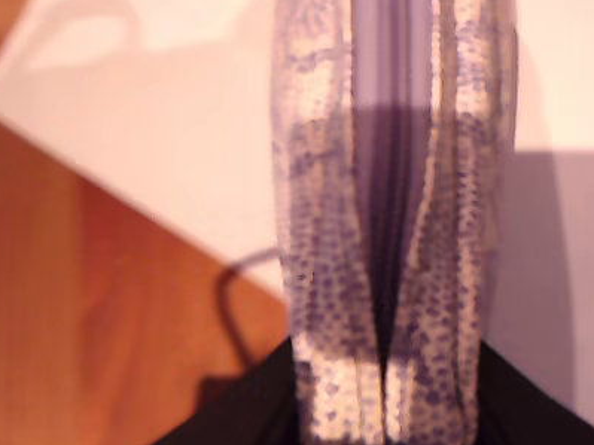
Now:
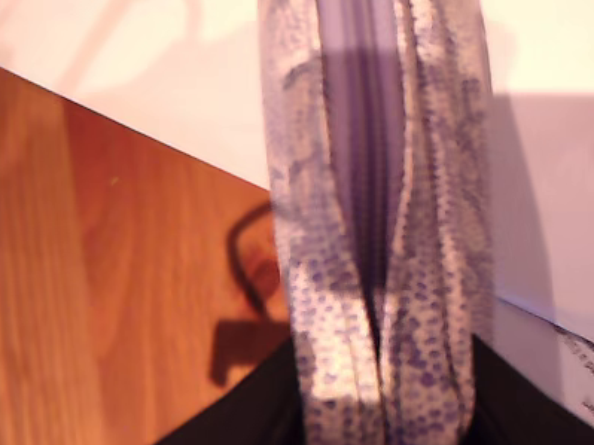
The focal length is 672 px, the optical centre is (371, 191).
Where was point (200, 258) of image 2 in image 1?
[204, 360]
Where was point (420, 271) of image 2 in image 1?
moved
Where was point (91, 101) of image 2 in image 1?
[109, 172]
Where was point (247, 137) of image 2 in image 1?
[271, 231]
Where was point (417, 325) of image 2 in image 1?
moved
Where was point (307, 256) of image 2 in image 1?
moved
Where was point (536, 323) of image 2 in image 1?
out of view
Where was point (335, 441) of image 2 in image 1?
moved
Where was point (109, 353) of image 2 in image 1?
out of view
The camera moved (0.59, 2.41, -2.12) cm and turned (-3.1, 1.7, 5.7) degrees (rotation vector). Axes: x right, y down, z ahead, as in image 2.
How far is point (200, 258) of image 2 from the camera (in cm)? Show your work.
Match in image 1: (204, 360)
Lens distortion: small
Corrected for the turn = (204, 360) rotated by (3.1, -1.7, -5.7) degrees = (201, 340)
Disparity in y = 340 - 258 = 82 px
Pixels from centre = 340 - 191 = 149 px
Depth = (focal length × move down - pixels from centre × move ahead) / disparity = (672 × 2.41 - 149 × (-2.12)) / 82 = (1619.52 - (-315.88)) / 82 = 1935.4 / 82 = 23.6 cm
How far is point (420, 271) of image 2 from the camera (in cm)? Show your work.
Match in image 1: it moved, so can't triangulate
Depth by eye ≈ 8.8 cm
